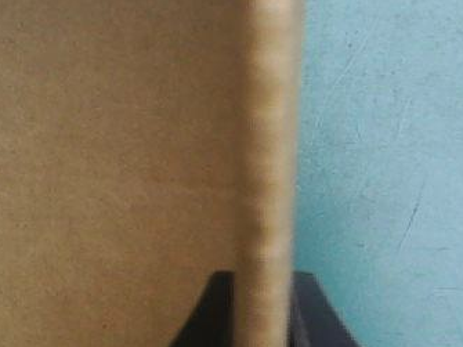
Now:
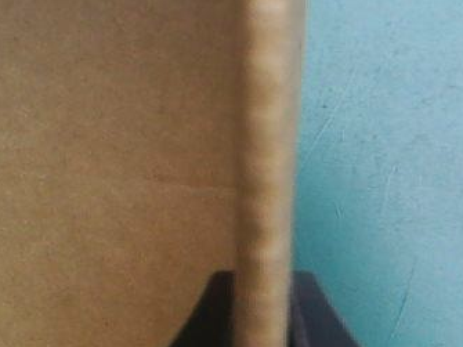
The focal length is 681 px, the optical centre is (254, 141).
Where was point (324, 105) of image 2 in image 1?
[349, 44]
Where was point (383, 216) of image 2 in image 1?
[398, 140]
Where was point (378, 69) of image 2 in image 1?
[398, 15]
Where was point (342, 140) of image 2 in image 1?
[364, 74]
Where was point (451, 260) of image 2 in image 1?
[456, 178]
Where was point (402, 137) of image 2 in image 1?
[418, 73]
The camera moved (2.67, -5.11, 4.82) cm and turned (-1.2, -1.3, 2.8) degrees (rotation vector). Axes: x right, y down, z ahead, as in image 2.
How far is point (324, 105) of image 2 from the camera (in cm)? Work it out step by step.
Same point in image 1: (349, 44)
Lens distortion: small
Corrected for the turn = (349, 44) rotated by (1.2, 1.3, -2.8) degrees = (360, 24)
Disparity in y = 24 - 105 = -81 px
Pixels from centre = 24 - 141 = -117 px
Depth = (focal length × move down - pixels from centre × move ahead) / disparity = (681 × (-5.11) - (-117) × 4.82) / (-81) = (-3479.91 - (-563.94)) / (-81) = -2915.97 / (-81) = 36.0 cm
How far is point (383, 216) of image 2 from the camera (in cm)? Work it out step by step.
Same point in image 1: (398, 140)
Lens distortion: small
Corrected for the turn = (398, 140) rotated by (1.2, 1.3, -2.8) degrees = (414, 118)
Disparity in y = 118 - 216 = -98 px
Pixels from centre = 118 - 141 = -23 px
Depth = (focal length × move down - pixels from centre × move ahead) / disparity = (681 × (-5.11) - (-23) × 4.82) / (-98) = (-3479.91 - (-110.86)) / (-98) = -3369.05 / (-98) = 34.4 cm
